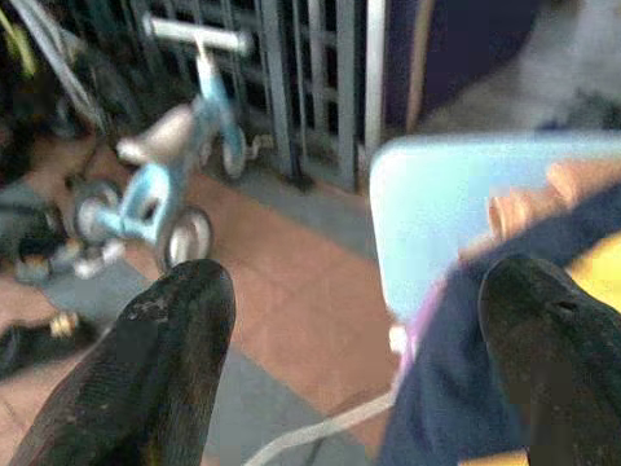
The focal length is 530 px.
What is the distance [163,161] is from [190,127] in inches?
4.70

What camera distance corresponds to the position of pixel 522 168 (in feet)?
1.312

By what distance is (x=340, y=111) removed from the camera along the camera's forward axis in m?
1.230

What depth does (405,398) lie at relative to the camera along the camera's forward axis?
8.92 inches

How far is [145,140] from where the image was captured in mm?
1149

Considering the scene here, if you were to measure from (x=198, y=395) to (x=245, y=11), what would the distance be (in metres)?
1.317

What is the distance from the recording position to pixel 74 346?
3.366ft

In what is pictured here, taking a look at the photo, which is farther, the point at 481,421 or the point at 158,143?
the point at 158,143

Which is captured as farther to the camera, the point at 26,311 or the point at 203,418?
the point at 26,311

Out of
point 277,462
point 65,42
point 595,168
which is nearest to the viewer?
point 595,168

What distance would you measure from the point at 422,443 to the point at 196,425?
0.156 m

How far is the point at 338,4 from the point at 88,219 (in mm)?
724

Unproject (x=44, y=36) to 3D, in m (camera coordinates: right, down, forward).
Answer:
(-0.710, -0.523, 1.437)

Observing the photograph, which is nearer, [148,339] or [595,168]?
[148,339]

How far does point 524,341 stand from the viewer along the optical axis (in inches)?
3.34

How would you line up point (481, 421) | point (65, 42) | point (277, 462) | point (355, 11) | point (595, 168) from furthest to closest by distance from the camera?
point (65, 42), point (355, 11), point (277, 462), point (595, 168), point (481, 421)

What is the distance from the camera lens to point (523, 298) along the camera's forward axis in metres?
0.086

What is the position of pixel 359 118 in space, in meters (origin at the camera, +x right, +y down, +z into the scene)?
(0.115, -0.271, 1.249)

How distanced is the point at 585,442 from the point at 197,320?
56 millimetres

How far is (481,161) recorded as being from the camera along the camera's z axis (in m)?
0.405

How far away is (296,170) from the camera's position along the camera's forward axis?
1.400 m

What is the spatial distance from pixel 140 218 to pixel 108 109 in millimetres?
355

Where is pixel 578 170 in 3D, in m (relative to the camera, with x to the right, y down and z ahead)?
(0.168, -0.039, 0.322)
